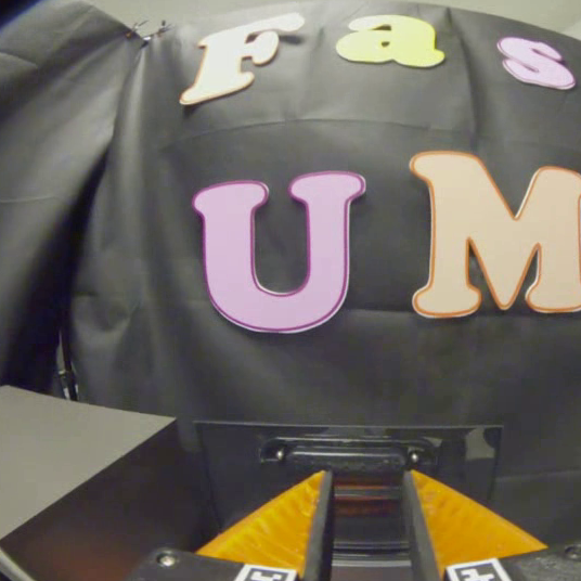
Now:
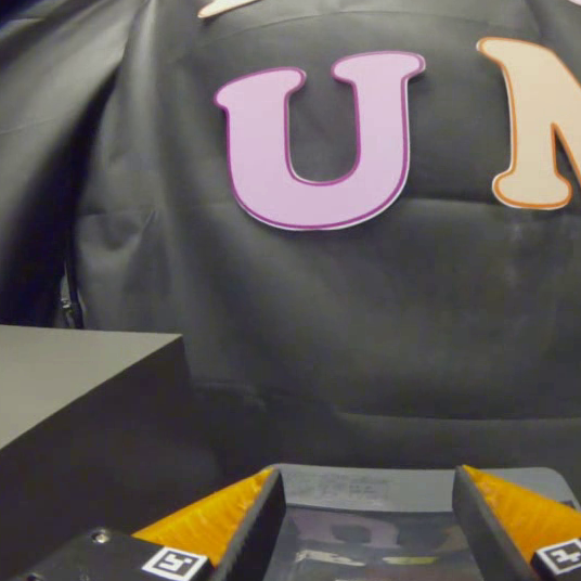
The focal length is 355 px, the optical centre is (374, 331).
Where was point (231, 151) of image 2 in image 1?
[206, 256]
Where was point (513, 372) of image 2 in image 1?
[439, 444]
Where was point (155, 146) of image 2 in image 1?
[142, 242]
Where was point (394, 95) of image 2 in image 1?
[338, 217]
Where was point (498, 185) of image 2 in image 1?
[416, 300]
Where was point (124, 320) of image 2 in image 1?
[113, 392]
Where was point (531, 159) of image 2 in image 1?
[446, 274]
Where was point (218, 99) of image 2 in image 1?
[195, 204]
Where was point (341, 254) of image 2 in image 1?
[295, 352]
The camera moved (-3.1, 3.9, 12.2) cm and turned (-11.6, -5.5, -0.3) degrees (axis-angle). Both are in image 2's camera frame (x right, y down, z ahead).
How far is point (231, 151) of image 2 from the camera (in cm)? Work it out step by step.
In image 1: (206, 256)
Lens distortion: too large to triangulate
Depth by eye: about 41.9 cm
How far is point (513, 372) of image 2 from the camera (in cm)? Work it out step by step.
In image 1: (439, 444)
Lens distortion: too large to triangulate
Depth by eye: about 49.6 cm
